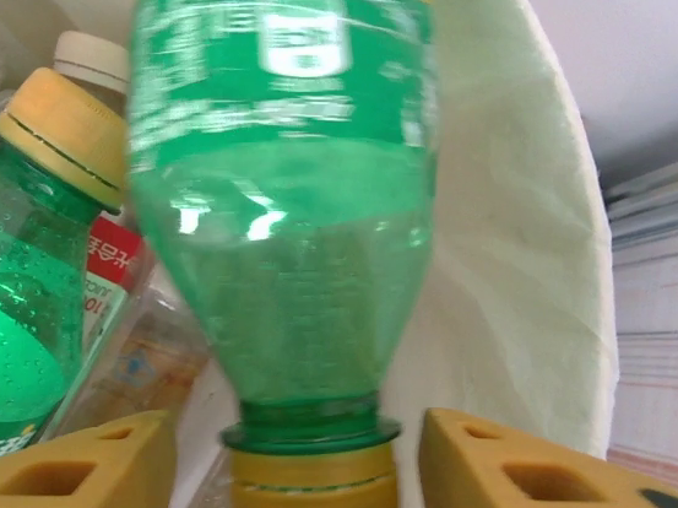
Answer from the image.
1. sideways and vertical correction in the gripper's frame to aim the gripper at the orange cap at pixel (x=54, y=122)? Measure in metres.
left 0.05 metres, up 0.05 metres
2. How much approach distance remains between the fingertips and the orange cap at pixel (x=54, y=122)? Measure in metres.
approximately 0.03 metres
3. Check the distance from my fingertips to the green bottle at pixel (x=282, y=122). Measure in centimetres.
approximately 6 centimetres
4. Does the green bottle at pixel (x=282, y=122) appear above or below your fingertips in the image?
above
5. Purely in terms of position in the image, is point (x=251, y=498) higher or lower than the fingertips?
lower
